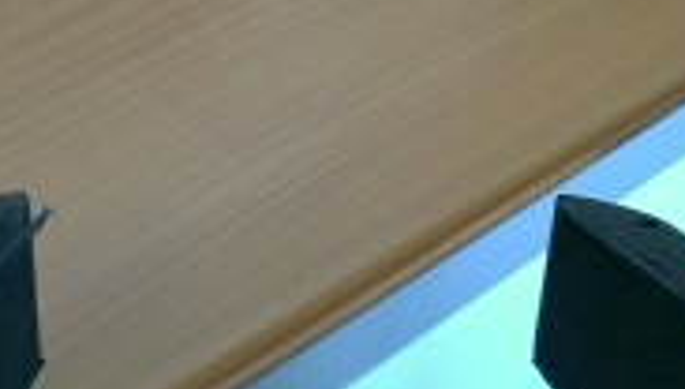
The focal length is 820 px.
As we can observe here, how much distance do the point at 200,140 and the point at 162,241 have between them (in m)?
0.026

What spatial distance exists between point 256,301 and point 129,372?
0.094 ft

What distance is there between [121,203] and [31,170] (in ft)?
0.067

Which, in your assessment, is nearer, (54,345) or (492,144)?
(54,345)

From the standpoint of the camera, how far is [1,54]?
0.572 feet

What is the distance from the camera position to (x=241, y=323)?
6.15 inches

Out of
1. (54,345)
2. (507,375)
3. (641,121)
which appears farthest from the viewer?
(641,121)

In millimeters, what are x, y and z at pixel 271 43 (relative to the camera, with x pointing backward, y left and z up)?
(-192, 17, 36)

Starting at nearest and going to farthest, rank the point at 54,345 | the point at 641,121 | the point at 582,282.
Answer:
the point at 582,282 < the point at 54,345 < the point at 641,121

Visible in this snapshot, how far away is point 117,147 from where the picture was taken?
16.9cm

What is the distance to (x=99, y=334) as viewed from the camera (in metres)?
0.148

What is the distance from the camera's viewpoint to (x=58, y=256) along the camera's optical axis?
0.154 meters

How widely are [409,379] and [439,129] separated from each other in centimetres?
5.9

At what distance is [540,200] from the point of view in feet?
0.615

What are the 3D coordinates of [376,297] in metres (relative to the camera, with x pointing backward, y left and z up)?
(-0.153, -0.006, -0.019)

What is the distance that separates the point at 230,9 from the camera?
7.67 inches

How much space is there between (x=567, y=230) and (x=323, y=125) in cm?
9.2

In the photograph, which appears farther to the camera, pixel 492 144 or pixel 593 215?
pixel 492 144

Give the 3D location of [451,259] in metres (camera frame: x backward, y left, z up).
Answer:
(-0.176, -0.022, -0.014)

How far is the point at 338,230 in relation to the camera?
0.563 ft

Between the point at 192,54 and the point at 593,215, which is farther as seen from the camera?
the point at 192,54

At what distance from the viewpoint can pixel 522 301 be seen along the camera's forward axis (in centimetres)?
17.6

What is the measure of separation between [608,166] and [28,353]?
147 millimetres
